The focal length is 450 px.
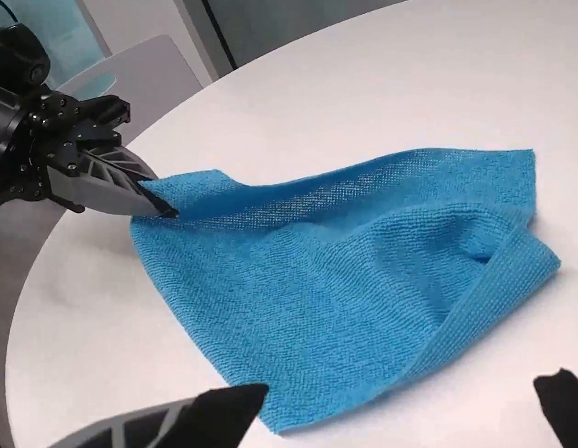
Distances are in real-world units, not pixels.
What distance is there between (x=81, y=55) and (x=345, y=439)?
2.092 m

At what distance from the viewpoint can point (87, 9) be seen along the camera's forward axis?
154.6 cm

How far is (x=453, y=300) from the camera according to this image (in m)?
0.213

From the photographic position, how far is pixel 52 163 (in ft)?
1.024

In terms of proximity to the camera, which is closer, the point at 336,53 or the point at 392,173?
the point at 392,173

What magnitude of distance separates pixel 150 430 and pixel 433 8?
744 millimetres

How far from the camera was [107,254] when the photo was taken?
0.425 meters

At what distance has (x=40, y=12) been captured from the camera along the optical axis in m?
1.901

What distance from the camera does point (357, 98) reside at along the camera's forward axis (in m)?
0.492

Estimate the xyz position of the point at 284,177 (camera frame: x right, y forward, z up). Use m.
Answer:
(-0.006, 0.407, 0.042)

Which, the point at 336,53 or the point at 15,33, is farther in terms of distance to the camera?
the point at 336,53

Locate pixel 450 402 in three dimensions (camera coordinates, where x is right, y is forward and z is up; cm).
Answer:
(6.8, 17.8, -7.7)

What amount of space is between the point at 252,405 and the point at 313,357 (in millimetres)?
124

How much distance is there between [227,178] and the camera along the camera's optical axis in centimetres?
31.4

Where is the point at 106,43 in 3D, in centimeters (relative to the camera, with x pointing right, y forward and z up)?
(-62.3, 160.7, 61.1)

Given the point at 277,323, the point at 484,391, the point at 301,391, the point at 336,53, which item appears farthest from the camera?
the point at 336,53

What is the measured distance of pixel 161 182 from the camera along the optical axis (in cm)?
32.0

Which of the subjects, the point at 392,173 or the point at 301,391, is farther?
the point at 392,173

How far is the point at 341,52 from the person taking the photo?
644mm

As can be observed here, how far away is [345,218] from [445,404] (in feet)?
0.508

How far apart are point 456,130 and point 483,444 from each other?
0.885 feet

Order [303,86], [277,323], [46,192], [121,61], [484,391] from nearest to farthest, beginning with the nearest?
1. [484,391]
2. [277,323]
3. [46,192]
4. [303,86]
5. [121,61]

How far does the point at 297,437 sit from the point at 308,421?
0.45 inches
